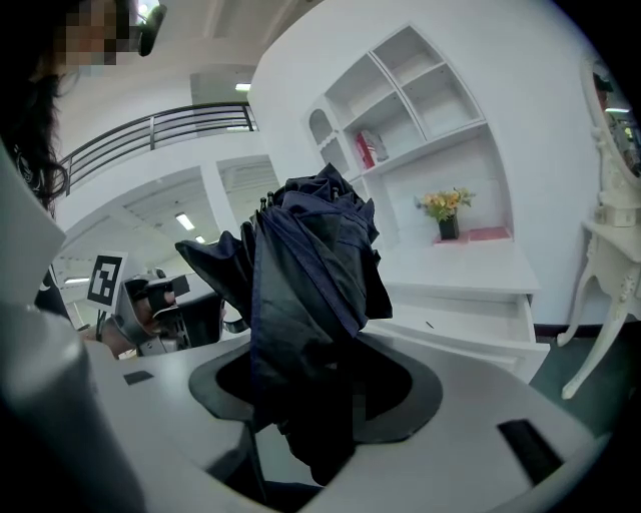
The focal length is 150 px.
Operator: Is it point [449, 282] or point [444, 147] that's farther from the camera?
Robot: Point [444, 147]
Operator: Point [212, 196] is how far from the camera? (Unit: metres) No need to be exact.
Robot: Around 1.5 m
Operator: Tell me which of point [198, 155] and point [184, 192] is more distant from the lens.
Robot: Point [184, 192]
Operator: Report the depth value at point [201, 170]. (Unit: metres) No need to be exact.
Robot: Around 1.4 m
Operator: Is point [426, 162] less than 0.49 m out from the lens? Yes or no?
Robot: No
